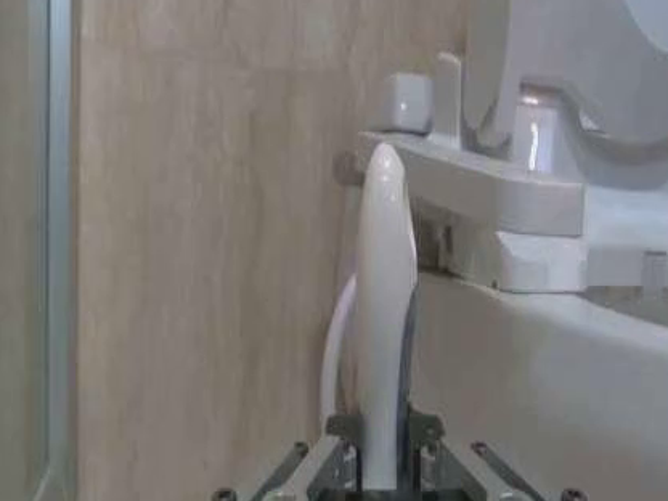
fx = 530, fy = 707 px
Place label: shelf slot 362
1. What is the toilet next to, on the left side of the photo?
A beige wall
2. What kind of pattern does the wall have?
The wall has faint, streaky vertical markings in beige and light brown.
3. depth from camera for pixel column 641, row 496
30.6 cm.
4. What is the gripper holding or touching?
A long white object with a rounded tip
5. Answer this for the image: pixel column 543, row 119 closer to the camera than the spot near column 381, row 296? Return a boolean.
False
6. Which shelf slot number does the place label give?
The label gives shelf slot 362.
